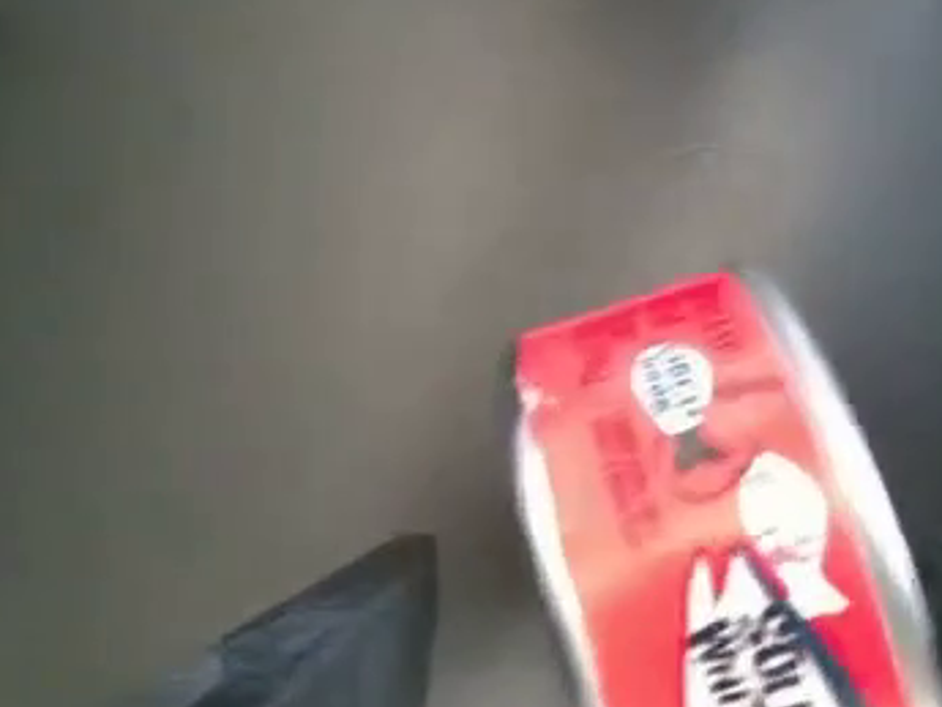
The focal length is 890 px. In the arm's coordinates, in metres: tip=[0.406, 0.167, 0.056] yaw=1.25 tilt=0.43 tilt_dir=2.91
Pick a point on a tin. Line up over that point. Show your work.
Tin: at (724, 580)
Going straight down, the gripper lands at: (686, 566)
Error right in the image ≈ 0.003 m
Error up in the image ≈ 0.002 m
Image right, in the arm's axes = (cos(yaw), sin(yaw)) = (cos(1.25), sin(1.25)) = (0.315, 0.949)
Image up, in the arm's axes = (-sin(yaw), cos(yaw)) = (-0.949, 0.315)
Move = error right · image right + error up · image up = 0.003 · (0.315, 0.949) + 0.002 · (-0.949, 0.315) = (-0.001, 0.003) m
Target = tip + move = (0.406, 0.167) + (-0.001, 0.003) = (0.405, 0.170) m
Length of the move = √((-0.001)² + 0.003²) = 0.003 m
Lined up before the move (within 0.02 m)? 0.003 < 0.02, so yes
